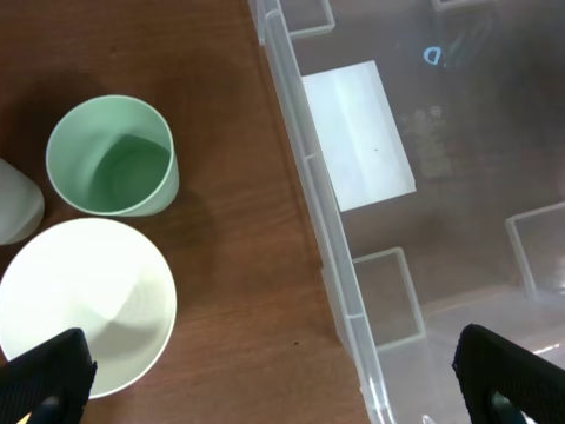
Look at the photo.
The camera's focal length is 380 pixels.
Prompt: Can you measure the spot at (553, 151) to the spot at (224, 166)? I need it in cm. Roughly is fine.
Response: 30cm

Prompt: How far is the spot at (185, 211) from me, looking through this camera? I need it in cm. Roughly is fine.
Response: 32cm

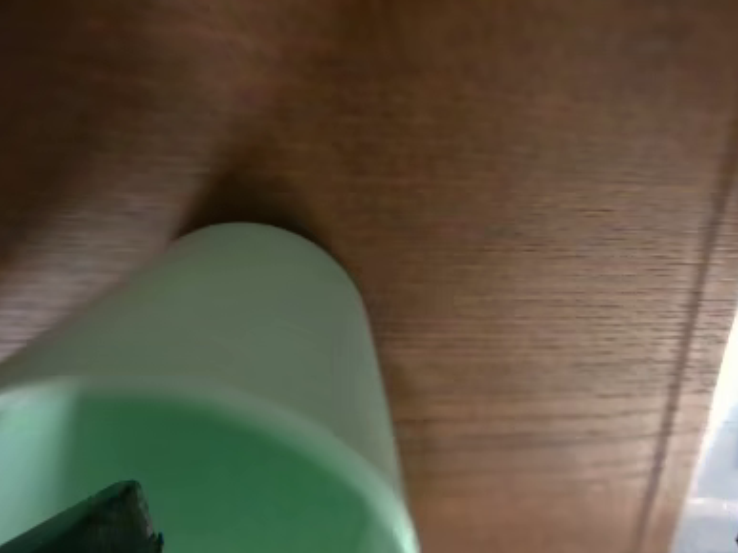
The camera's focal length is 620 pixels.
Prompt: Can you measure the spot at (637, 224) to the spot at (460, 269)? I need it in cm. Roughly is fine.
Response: 5cm

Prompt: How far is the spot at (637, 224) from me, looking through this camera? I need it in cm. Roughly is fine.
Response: 15cm

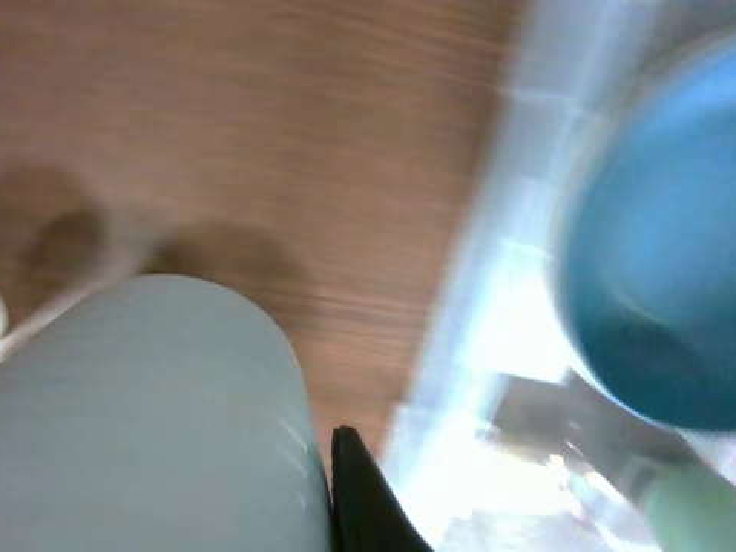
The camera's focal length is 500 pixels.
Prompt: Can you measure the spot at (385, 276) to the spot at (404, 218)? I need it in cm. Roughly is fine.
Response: 4cm

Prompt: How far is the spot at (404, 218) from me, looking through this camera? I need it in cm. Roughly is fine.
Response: 31cm

